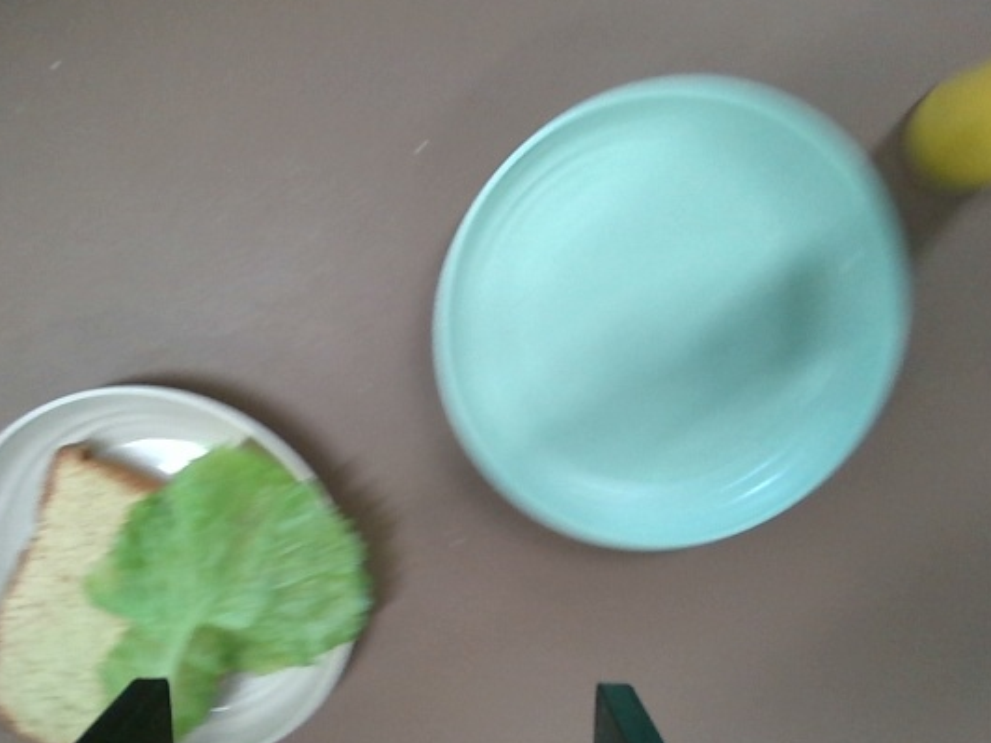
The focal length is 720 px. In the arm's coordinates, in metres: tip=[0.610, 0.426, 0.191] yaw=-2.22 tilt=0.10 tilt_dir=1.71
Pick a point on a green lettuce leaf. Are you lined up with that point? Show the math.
Green lettuce leaf: at (233, 568)
Where the gripper would land: (442, 482)
Offset right in the picture: about -0.093 m
Offset up in the picture: about -0.031 m
Picture right, in the arm's axes = (cos(yaw), sin(yaw)) = (cos(-2.22), sin(-2.22)) = (-0.605, -0.797)
Picture up, in the arm's axes = (-sin(yaw), cos(yaw)) = (0.797, -0.605)
Move = offset right * picture right + offset up * picture up = -0.093 * (-0.605, -0.797) + (-0.031) * (0.797, -0.605) = (0.032, 0.093) m
Goal = tip + move = (0.610, 0.426) + (0.032, 0.093) = (0.642, 0.519) m
Distance to move = sqrt(0.032^2 + 0.093^2) = 0.098 m
Lined up (within 0.02 m)? 0.098 >= 0.02, so no
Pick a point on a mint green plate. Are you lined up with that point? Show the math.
Mint green plate: at (671, 308)
Where the gripper would land: (442, 482)
Offset right in the picture: about 0.105 m
Offset up in the picture: about 0.085 m
Picture right, in the arm's axes = (cos(yaw), sin(yaw)) = (cos(-2.22), sin(-2.22)) = (-0.605, -0.797)
Picture up, in the arm's axes = (-sin(yaw), cos(yaw)) = (0.797, -0.605)
Move = offset right * picture right + offset up * picture up = 0.105 * (-0.605, -0.797) + 0.085 * (0.797, -0.605) = (0.004, -0.135) m
Goal = tip + move = (0.610, 0.426) + (0.004, -0.135) = (0.614, 0.291) m
Distance to move = sqrt(0.004^2 + (-0.135)^2) = 0.135 m
Lined up (within 0.02 m)? 0.135 >= 0.02, so no
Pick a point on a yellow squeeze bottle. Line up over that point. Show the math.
Yellow squeeze bottle: at (969, 127)
Where the gripper would land: (442, 482)
Offset right in the picture: about 0.204 m
Offset up in the picture: about 0.153 m
Picture right, in the arm's axes = (cos(yaw), sin(yaw)) = (cos(-2.22), sin(-2.22)) = (-0.605, -0.797)
Picture up, in the arm's axes = (-sin(yaw), cos(yaw)) = (0.797, -0.605)
Move = offset right * picture right + offset up * picture up = 0.204 * (-0.605, -0.797) + 0.153 * (0.797, -0.605) = (-0.001, -0.255) m
Goal = tip + move = (0.610, 0.426) + (-0.001, -0.255) = (0.609, 0.171) m
Distance to move = sqrt((-0.001)^2 + (-0.255)^2) = 0.255 m
Lined up before the move (within 0.02 m)? 0.255 >= 0.02, so no
